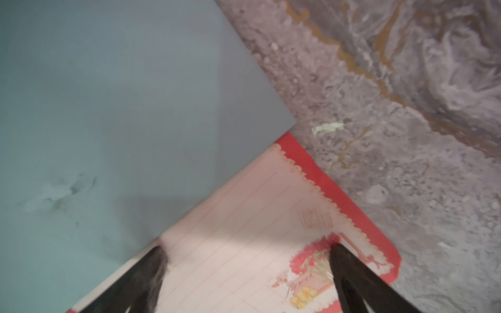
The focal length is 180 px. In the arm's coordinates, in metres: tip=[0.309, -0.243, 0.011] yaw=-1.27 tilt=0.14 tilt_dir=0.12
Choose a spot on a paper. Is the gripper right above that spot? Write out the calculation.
Paper: pixel (248, 247)
Going straight down, the gripper lands at: (248, 252)
Offset right in the picture ≈ -0.001 m
Offset up in the picture ≈ 0.004 m
Picture right, in the arm's axes = (cos(yaw), sin(yaw)) = (cos(-1.27), sin(-1.27)) = (0.296, -0.955)
Picture up, in the arm's axes = (-sin(yaw), cos(yaw)) = (0.955, 0.296)
Move = offset right · picture right + offset up · picture up = -0.001 · (0.296, -0.955) + 0.004 · (0.955, 0.296) = (0.004, 0.002) m
New position = tip + move = (0.309, -0.243) + (0.004, 0.002) = (0.313, -0.241) m
Length of the move = √(0.004² + 0.002²) = 0.004 m
Lined up (within 0.02 m)? 0.004 < 0.02, so yes
